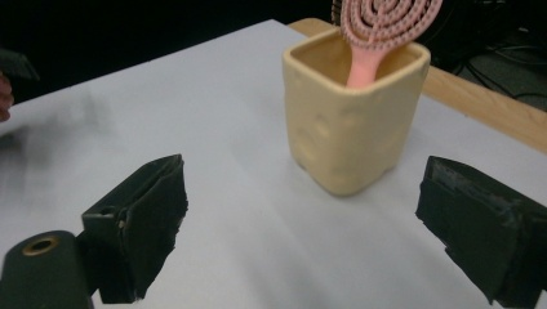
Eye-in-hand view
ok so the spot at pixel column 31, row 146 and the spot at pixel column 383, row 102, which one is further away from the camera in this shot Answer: The spot at pixel column 31, row 146
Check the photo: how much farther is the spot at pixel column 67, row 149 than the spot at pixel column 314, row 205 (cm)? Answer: 8.6 cm
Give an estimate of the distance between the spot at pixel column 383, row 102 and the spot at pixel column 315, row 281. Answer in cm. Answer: 13.1 cm
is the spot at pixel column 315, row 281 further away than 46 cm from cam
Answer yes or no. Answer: No
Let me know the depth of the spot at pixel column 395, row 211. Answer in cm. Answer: 23.0 cm
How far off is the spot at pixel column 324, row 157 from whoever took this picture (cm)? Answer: 21.5 cm
